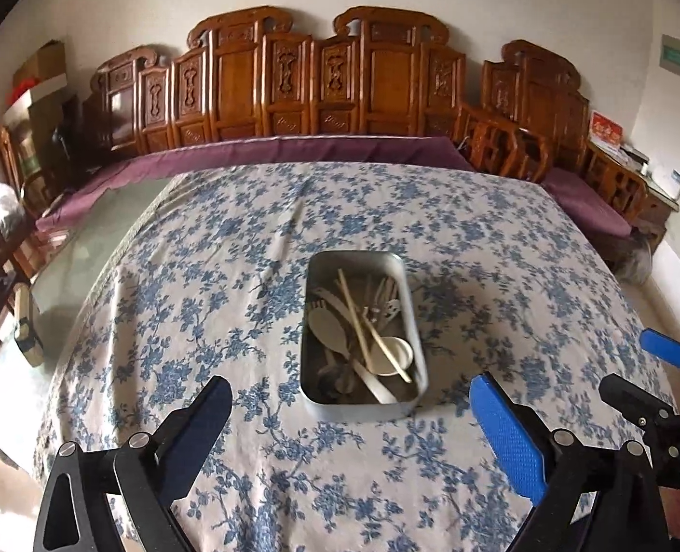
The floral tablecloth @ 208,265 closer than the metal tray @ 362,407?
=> No.
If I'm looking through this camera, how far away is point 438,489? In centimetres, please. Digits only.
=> 22.6
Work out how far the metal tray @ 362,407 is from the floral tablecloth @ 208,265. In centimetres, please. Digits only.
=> 34.1
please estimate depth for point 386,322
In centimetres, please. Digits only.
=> 36.3
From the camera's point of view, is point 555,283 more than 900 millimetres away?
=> No.
